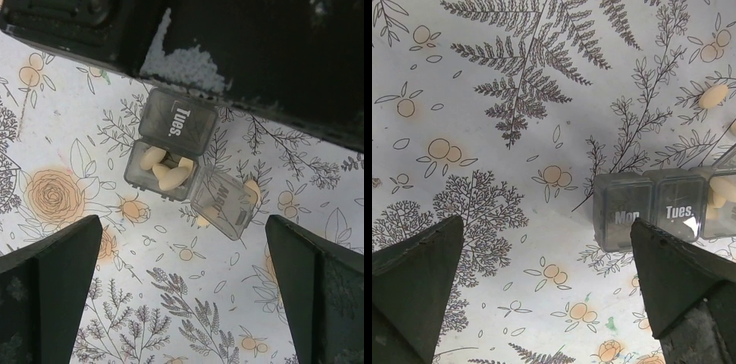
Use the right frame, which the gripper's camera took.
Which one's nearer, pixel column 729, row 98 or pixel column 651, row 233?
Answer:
Pixel column 651, row 233.
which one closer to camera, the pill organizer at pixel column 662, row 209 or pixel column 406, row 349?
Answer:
Pixel column 406, row 349.
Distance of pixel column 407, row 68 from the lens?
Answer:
135 mm.
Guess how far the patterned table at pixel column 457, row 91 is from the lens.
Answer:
142 mm.
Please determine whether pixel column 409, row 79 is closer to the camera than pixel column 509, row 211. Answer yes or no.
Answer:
Yes.
